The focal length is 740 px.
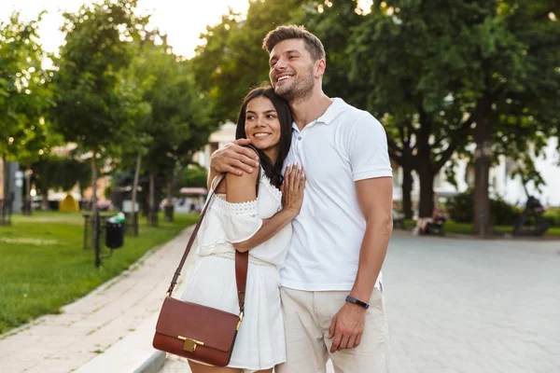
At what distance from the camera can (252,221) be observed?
290cm

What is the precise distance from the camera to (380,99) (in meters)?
23.9

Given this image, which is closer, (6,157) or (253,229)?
(253,229)

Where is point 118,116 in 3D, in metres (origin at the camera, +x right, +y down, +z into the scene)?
(-3.59, -1.56, 16.38)

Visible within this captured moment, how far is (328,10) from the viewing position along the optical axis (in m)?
25.2

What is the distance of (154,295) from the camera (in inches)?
398

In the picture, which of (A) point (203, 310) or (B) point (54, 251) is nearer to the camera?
(A) point (203, 310)

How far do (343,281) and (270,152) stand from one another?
626 millimetres

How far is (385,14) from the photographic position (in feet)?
73.7

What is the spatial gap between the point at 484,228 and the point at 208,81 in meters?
13.4

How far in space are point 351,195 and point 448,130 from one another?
1208 inches

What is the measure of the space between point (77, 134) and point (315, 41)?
14.2 metres

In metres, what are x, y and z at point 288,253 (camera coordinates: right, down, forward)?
(0.04, 0.28, 3.09)

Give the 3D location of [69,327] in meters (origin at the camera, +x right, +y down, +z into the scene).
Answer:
(-2.13, 1.43, 7.48)

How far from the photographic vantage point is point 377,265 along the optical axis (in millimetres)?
2916

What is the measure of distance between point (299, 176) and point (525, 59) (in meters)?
20.8

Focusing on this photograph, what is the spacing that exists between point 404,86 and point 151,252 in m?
11.3

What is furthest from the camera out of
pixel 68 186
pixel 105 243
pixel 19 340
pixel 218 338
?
pixel 68 186

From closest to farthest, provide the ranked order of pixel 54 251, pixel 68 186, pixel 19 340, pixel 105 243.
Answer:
pixel 19 340, pixel 105 243, pixel 54 251, pixel 68 186

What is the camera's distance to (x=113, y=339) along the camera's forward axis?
6820mm

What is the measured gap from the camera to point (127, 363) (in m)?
5.67

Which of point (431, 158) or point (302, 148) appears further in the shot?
point (431, 158)

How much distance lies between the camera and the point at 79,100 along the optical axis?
51.5 feet
